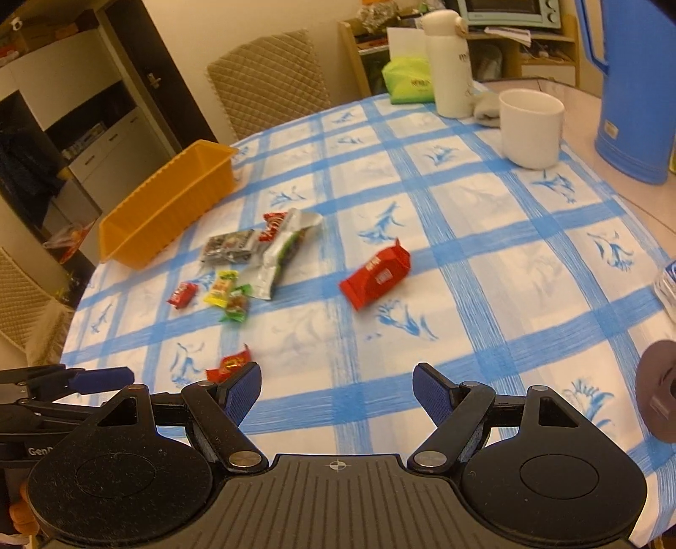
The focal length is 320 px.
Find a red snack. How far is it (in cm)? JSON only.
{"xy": [388, 267], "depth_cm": 25.8}
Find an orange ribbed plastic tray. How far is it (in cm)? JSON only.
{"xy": [160, 221], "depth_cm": 41.5}
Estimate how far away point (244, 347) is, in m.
0.285
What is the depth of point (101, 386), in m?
0.192
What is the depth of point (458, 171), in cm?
35.0
